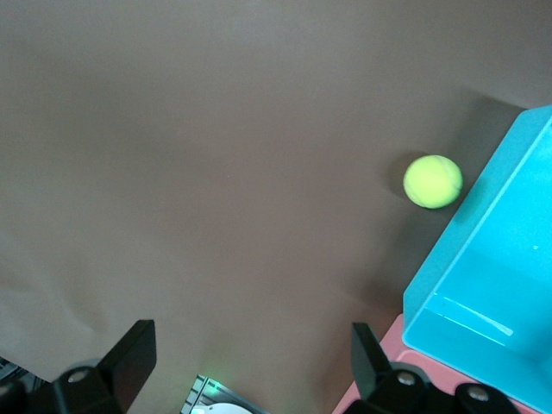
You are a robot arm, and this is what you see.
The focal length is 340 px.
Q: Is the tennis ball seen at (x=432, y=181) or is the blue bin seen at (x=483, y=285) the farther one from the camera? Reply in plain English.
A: The blue bin is further away.
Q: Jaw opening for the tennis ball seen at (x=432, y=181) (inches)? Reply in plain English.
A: That'd be about 2.8 in.
